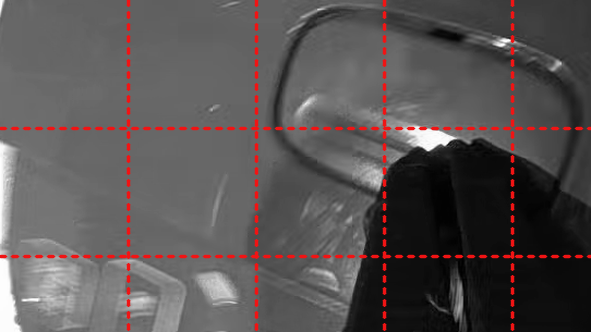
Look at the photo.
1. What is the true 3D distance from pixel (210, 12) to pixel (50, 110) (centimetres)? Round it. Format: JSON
{"answer_cm": 5}
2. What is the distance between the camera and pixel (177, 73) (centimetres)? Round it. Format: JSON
{"answer_cm": 17}
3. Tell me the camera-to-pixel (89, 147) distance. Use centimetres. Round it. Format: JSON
{"answer_cm": 18}
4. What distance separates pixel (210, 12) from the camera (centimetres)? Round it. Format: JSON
{"answer_cm": 17}
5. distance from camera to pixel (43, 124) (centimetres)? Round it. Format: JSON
{"answer_cm": 19}
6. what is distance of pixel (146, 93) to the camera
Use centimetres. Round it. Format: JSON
{"answer_cm": 18}
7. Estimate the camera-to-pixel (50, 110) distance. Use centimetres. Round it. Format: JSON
{"answer_cm": 19}
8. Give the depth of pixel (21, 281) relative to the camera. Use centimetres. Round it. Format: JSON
{"answer_cm": 19}
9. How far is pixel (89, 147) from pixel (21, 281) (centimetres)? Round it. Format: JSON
{"answer_cm": 4}
